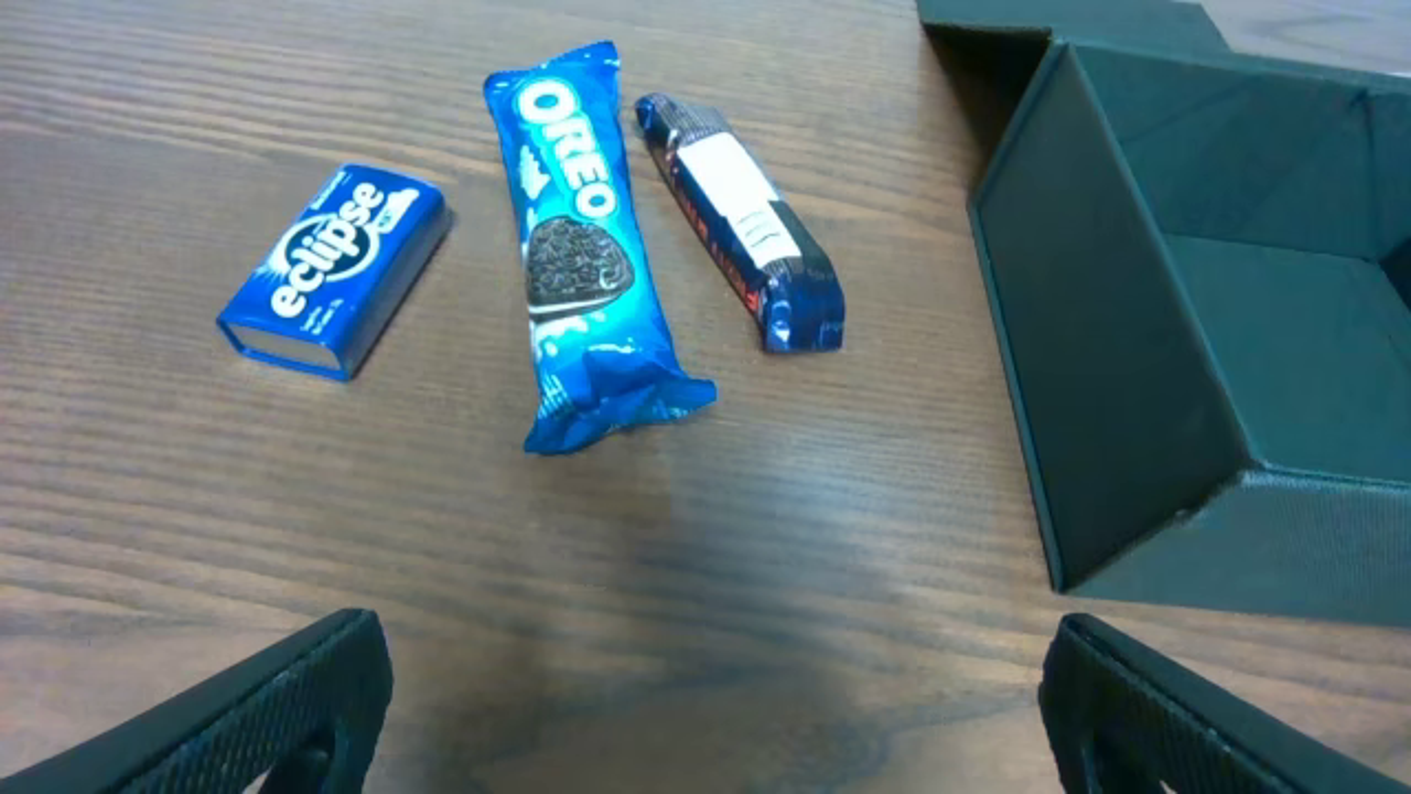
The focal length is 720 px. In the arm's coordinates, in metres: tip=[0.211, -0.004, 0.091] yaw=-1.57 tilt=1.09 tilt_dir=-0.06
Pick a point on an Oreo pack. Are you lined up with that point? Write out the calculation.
Oreo pack: at (614, 384)
Where the gripper would land if lowered vertically: (655, 773)
Error right in the picture: about -0.018 m
Error up in the picture: about 0.094 m
Picture right, in the arm's axes = (cos(yaw), sin(yaw)) = (cos(-1.57), sin(-1.57)) = (0.001, -1.000)
Picture up, in the arm's axes = (-sin(yaw), cos(yaw)) = (1.000, 0.001)
Move = error right * picture right + error up * picture up = -0.018 * (0.001, -1.000) + 0.094 * (1.000, 0.001) = (0.094, 0.018) m
Goal = tip + move = (0.211, -0.004) + (0.094, 0.018) = (0.305, 0.014) m
Distance to move = sqrt(0.094^2 + 0.018^2) = 0.096 m
Lined up (within 0.02 m)? 0.096 >= 0.02, so no
